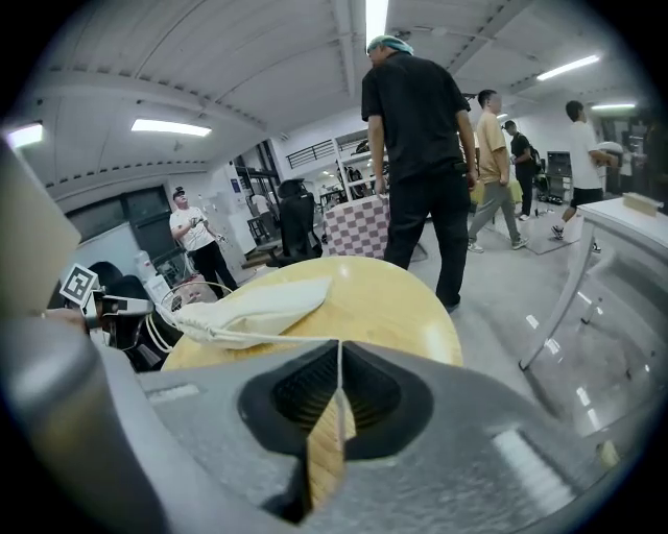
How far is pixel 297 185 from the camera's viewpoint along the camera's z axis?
134.9 cm

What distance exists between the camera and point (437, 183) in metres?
0.680

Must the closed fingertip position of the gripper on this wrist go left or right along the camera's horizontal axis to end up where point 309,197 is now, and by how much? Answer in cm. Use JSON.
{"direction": "left", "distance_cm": 26.8}

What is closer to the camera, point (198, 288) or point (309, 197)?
point (309, 197)

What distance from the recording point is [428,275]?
1.409 metres

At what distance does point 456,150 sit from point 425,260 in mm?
1243

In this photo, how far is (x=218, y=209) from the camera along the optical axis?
9.955ft

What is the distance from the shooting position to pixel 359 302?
0.901ft

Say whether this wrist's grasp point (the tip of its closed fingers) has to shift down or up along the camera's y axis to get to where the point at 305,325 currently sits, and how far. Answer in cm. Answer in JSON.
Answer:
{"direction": "down", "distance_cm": 5.5}

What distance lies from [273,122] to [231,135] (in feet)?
3.107

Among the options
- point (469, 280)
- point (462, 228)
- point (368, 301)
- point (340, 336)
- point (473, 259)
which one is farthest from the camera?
point (473, 259)

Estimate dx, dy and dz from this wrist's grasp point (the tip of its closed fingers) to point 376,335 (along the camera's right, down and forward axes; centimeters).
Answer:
(6.1, 4.8, 9.8)

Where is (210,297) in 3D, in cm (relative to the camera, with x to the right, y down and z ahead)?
(-235.9, 65.4, 243.6)

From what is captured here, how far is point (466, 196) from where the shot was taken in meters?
0.682

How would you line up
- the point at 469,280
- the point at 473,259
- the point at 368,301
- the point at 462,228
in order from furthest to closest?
the point at 473,259
the point at 469,280
the point at 462,228
the point at 368,301

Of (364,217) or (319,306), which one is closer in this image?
(319,306)

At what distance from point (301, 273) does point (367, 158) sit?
9.573 feet

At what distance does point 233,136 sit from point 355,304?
4193mm

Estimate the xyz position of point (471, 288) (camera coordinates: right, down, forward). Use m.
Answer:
(1.113, 0.215, 1.079)

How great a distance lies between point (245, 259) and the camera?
3.609 meters

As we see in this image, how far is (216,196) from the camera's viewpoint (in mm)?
3025

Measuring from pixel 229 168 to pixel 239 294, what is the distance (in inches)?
210.12

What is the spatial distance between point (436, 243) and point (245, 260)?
156.89 inches

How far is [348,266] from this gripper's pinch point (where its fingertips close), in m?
0.308

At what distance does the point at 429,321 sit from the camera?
193 mm

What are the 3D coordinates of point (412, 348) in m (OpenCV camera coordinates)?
(0.091, 0.105, 0.168)

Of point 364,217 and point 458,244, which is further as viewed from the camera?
point 364,217
